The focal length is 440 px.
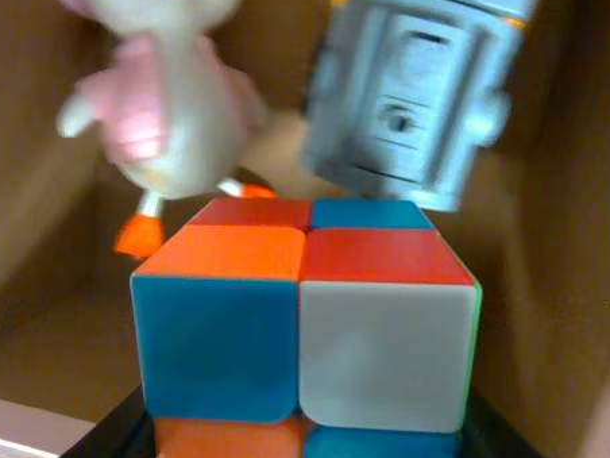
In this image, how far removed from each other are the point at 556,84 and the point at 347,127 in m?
0.097

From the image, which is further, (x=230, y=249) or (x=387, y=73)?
(x=387, y=73)

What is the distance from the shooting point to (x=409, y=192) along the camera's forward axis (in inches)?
4.67

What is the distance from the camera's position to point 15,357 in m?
0.144

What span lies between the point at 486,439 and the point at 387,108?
0.256 ft

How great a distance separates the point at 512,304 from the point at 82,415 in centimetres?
14.6

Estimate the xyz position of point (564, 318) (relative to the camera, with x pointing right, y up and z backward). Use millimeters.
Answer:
(69, -24, -119)

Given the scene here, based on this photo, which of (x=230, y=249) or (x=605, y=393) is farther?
(x=605, y=393)

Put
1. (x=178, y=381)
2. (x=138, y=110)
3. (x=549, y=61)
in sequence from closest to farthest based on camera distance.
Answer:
(x=178, y=381) → (x=138, y=110) → (x=549, y=61)

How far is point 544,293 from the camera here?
13.5 centimetres

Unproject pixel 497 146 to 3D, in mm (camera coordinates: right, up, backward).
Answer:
(76, 33, -177)

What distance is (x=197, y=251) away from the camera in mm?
71

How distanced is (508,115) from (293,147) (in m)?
0.086

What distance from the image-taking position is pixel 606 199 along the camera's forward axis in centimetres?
11.1

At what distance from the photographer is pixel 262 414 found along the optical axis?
6.8cm

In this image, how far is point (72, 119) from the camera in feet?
0.472

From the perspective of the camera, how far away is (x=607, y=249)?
0.347 ft

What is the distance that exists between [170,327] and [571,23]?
6.91 inches

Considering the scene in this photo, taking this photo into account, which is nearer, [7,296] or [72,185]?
[7,296]

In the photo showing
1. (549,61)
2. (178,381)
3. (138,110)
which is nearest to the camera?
(178,381)

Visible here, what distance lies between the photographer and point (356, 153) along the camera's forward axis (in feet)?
0.383

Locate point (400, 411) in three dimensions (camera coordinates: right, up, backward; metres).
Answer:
(0.014, -0.028, -0.067)
